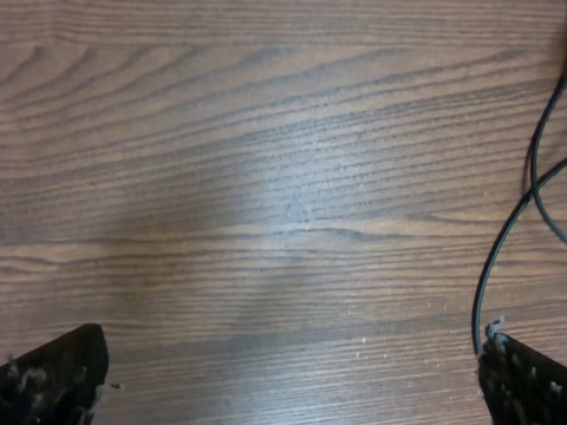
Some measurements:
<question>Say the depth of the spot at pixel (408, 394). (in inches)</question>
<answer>10.5 in</answer>
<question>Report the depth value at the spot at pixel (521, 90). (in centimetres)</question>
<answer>28.1 cm</answer>
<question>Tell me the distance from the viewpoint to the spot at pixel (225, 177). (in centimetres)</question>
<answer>25.5 cm</answer>
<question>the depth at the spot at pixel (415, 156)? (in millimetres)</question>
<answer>271 mm</answer>
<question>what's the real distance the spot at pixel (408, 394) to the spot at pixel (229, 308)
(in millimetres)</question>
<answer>142 mm</answer>
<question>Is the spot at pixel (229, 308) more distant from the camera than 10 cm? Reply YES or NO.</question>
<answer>YES</answer>
